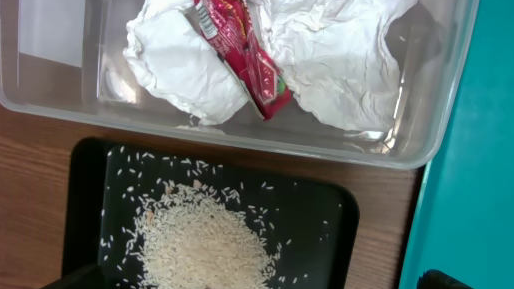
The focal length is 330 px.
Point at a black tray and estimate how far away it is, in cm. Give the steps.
Position in the image: (310, 202)
Edge pixels: (66, 229), (344, 284)
Size in pixels = √((344 - 66)² + (284 - 229)²) = 283 px
True size ≈ 27.6 cm
Distance from the camera = focal length · true size / size in pixels = 330 · 27.6 / 283 = 32.2 cm
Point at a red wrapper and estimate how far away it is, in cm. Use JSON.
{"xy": [221, 8], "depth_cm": 26.8}
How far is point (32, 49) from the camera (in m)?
0.260
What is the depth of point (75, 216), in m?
0.324
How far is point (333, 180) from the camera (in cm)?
29.8
